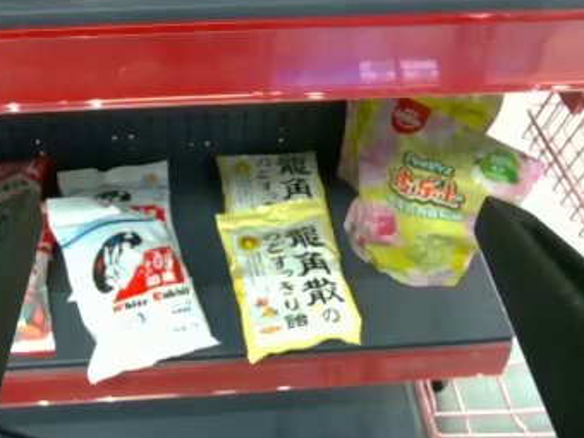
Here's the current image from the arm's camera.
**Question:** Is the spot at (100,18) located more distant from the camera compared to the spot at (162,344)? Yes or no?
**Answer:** No

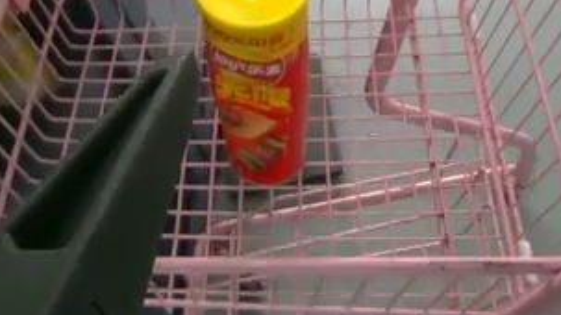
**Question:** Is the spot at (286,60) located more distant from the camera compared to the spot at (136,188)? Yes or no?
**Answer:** Yes

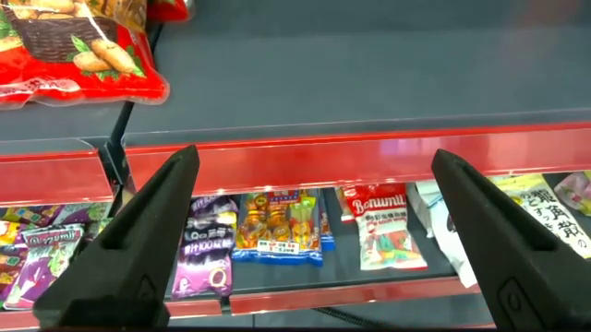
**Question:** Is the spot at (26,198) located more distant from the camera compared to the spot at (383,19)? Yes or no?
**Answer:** No

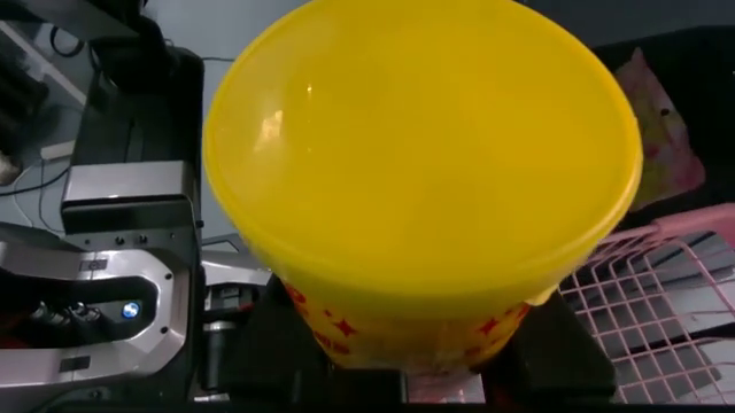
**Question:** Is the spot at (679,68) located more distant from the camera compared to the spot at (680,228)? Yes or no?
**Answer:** Yes

